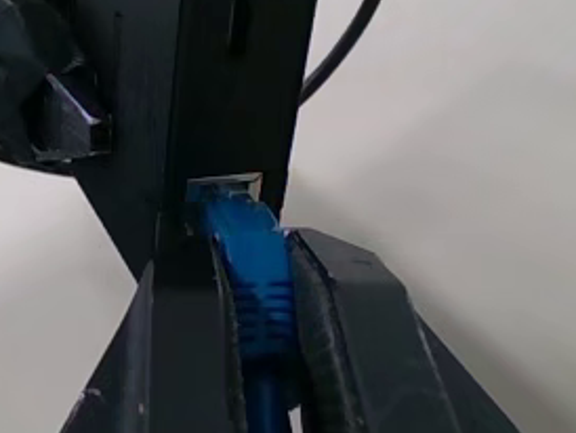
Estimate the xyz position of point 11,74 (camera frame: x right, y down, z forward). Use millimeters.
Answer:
(-47, -24, 136)

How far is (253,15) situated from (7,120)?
6.1 cm

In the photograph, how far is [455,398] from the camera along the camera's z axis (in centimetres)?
7.0

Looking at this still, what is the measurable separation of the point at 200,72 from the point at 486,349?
6.37 inches

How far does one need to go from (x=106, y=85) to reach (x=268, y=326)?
56 millimetres

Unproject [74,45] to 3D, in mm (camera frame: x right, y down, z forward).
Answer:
(-35, -28, 133)

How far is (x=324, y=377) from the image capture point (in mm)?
74

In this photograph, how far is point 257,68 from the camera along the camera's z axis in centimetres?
11.0

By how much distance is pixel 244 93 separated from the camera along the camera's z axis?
111 millimetres

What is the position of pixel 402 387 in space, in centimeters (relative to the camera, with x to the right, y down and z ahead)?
(0.9, 1.4, 6.9)

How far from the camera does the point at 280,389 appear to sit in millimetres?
84

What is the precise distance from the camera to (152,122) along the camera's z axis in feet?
0.37

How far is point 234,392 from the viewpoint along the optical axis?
0.07 metres

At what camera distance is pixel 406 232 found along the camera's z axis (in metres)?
0.29

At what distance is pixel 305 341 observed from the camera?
0.264 feet
